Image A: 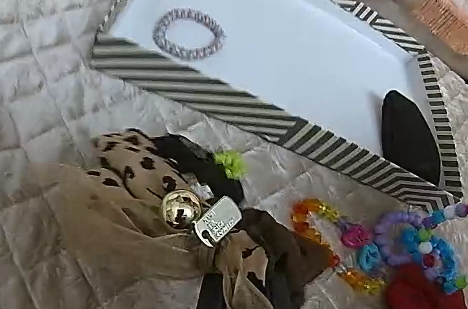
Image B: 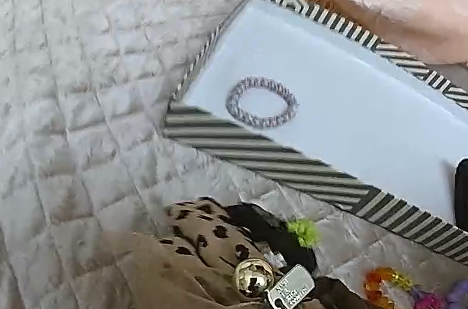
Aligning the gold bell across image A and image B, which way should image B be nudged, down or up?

up

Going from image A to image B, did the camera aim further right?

no

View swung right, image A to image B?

no

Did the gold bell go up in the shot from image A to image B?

no

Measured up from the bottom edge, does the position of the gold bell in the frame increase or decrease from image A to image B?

decrease

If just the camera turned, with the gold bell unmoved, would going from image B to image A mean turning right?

yes

